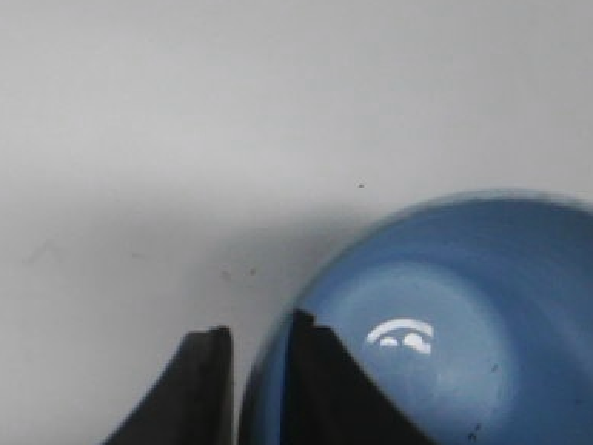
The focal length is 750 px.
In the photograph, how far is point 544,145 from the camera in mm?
203

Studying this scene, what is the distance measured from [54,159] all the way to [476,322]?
110mm

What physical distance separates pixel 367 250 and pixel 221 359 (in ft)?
0.25

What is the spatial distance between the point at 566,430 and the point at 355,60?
10.1 centimetres

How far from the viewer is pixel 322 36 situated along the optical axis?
0.19 m

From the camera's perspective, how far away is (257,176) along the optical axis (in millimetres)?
190

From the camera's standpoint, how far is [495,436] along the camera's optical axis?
0.605 ft

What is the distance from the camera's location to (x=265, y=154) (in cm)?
19.0

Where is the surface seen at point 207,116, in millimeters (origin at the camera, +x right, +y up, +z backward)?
(-22, 27, -188)

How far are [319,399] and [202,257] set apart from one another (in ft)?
0.31

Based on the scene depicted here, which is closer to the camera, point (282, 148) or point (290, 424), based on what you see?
point (290, 424)

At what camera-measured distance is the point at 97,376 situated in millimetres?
181

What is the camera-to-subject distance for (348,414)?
91 mm

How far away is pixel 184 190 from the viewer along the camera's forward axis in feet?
0.61

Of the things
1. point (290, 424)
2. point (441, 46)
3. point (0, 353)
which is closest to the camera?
point (290, 424)

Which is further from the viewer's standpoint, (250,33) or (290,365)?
(250,33)

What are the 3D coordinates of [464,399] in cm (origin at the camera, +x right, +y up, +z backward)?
(4.1, -4.3, -18.8)

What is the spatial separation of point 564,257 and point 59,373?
0.12 metres

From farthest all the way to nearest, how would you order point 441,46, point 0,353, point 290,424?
point 441,46
point 0,353
point 290,424

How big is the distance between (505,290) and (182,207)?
8.0 centimetres

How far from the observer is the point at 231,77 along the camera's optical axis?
7.46 inches

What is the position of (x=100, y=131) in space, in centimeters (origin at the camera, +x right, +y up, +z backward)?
(-4.8, 2.2, -18.3)
